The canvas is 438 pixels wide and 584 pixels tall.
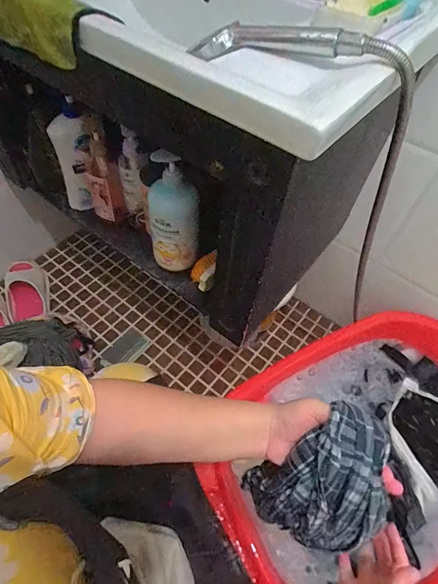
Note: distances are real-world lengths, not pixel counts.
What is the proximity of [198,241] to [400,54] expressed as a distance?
1.394 feet

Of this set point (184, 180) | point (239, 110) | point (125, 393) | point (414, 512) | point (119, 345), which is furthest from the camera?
point (119, 345)

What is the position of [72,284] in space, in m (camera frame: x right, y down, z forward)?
(-0.477, -0.026, 1.162)

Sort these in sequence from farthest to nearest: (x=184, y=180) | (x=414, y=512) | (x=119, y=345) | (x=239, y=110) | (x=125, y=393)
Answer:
(x=119, y=345) > (x=414, y=512) > (x=184, y=180) > (x=125, y=393) > (x=239, y=110)

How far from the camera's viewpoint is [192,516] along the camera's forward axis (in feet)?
1.792

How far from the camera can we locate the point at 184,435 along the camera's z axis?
39.4 centimetres

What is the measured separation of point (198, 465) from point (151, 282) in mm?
647

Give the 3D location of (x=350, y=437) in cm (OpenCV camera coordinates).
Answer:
(12.7, 13.9, 34.4)

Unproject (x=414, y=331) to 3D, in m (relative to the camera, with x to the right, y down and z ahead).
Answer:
(0.502, 0.101, 0.919)

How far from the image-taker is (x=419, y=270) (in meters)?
0.887

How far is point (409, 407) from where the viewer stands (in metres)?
0.833

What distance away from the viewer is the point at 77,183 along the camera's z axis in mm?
833

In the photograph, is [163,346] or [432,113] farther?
[163,346]

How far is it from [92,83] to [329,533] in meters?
0.655

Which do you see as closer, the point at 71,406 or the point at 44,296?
the point at 71,406

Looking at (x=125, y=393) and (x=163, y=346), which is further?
(x=163, y=346)

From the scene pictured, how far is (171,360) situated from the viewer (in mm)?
1046

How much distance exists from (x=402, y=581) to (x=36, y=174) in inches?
38.02

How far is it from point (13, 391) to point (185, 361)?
781 mm

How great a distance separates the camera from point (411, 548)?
67.1 centimetres

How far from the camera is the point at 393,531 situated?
1.443ft

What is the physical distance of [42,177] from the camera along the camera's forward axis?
85.4 centimetres

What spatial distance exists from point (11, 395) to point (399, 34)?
0.615m
